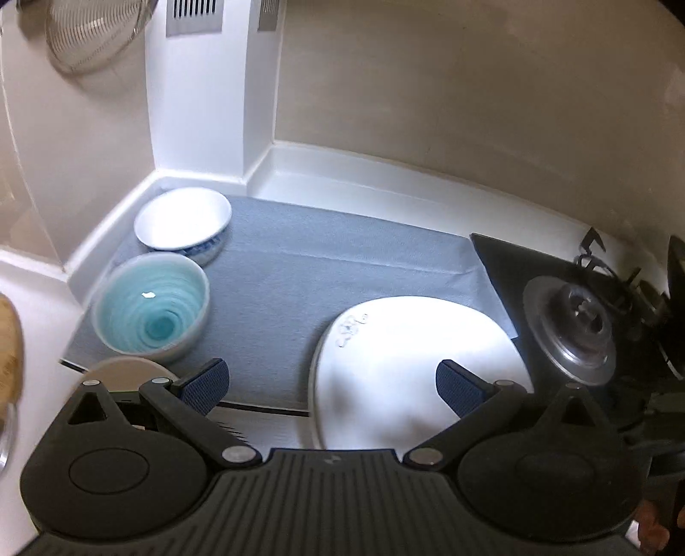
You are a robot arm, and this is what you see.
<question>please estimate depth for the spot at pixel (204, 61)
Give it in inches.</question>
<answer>11.3</answer>
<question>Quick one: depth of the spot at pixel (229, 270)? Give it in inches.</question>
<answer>14.5</answer>
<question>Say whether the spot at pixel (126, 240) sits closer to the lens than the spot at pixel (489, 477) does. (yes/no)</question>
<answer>no</answer>
